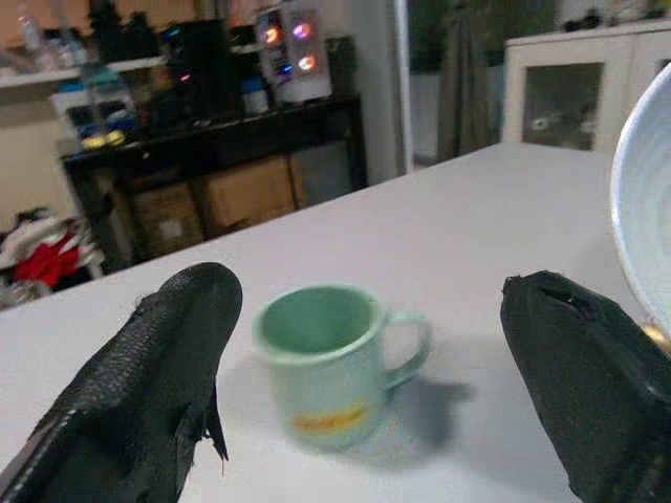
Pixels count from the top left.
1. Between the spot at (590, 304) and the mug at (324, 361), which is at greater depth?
The mug at (324, 361).
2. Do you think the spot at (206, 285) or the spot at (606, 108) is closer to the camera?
The spot at (206, 285) is closer.
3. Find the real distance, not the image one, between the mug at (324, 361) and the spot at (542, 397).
The distance is about 17.7 cm.
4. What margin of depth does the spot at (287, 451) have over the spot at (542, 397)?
Roughly 19.2 cm farther from the camera.
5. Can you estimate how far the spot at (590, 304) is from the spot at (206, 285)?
Close to 7.1 cm.
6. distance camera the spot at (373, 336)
I'd say 26.5 cm.
